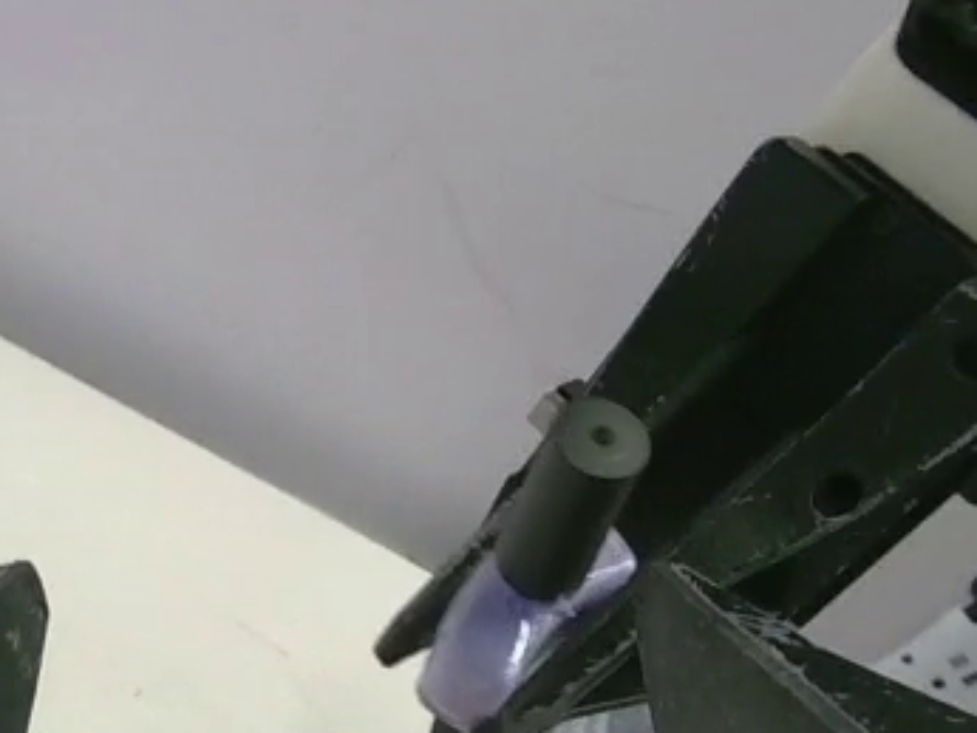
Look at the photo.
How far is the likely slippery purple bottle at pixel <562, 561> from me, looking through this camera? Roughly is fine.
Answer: 17 centimeters, roughly.
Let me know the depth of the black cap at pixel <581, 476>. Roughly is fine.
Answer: The depth is 16 centimeters.
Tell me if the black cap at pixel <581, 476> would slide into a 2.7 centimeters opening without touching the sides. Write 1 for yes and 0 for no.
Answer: 1
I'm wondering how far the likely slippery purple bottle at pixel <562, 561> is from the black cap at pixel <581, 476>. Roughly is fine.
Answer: 2 centimeters
